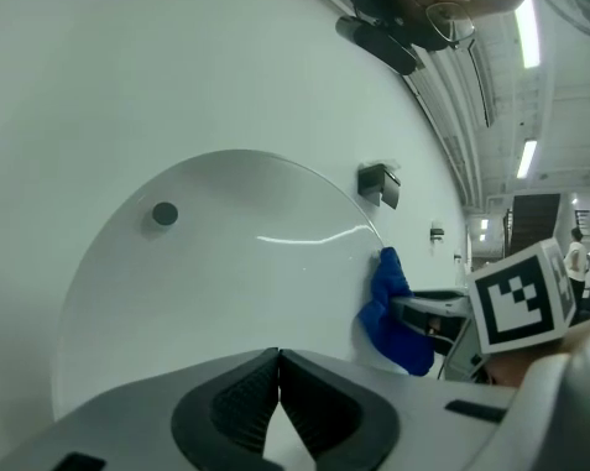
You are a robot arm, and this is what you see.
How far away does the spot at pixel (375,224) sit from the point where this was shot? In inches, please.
31.1 in, roughly.

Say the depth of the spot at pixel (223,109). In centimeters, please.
I'd say 40.4 cm.

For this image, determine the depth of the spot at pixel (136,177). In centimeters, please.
The camera is 28.4 cm from the spot at pixel (136,177).

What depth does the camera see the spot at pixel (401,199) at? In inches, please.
The depth is 39.8 in.

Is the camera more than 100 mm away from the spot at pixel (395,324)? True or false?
true

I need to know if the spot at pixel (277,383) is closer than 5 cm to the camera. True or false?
false

